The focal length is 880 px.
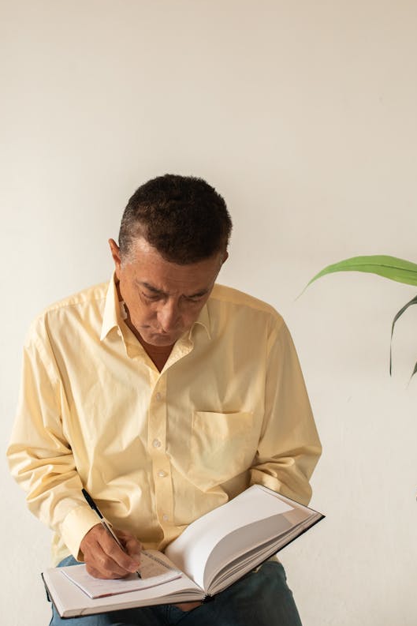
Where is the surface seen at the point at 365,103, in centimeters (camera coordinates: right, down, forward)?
(34, -46, 195)

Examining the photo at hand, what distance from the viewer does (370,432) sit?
6.62 feet

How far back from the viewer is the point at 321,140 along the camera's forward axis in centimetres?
194

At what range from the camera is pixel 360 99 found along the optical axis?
194cm

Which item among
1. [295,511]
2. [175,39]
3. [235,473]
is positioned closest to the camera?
[295,511]

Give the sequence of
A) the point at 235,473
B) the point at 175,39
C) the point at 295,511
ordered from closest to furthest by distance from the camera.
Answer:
the point at 295,511 → the point at 235,473 → the point at 175,39

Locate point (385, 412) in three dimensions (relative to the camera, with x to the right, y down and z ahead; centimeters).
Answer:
(41, 23, 201)

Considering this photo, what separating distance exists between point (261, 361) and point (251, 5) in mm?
843

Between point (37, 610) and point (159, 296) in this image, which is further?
point (37, 610)

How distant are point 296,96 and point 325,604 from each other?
3.80ft

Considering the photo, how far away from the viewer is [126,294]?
1.39 metres

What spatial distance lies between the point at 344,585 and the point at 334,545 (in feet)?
0.32

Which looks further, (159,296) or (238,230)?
(238,230)

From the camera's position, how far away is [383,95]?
76.7 inches

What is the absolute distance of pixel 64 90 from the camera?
1.90m

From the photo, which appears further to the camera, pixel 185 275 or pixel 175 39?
pixel 175 39

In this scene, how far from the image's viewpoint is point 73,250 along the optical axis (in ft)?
6.32

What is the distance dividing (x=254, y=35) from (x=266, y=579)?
1145 mm

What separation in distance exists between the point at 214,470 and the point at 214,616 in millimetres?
239

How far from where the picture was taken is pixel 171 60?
75.4 inches

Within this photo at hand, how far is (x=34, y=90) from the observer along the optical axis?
1.89 m

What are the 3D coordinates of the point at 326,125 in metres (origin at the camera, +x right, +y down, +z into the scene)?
(0.26, -0.41, 1.94)

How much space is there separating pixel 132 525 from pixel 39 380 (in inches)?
11.5
